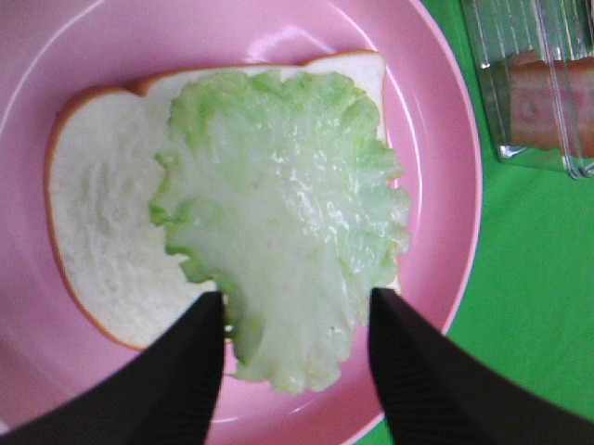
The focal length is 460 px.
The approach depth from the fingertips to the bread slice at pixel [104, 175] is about 4.0 centimetres.
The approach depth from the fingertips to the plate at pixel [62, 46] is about 5.6 centimetres.
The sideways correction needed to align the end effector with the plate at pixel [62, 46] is 7.4 centimetres to the left.
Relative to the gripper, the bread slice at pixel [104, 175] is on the left.
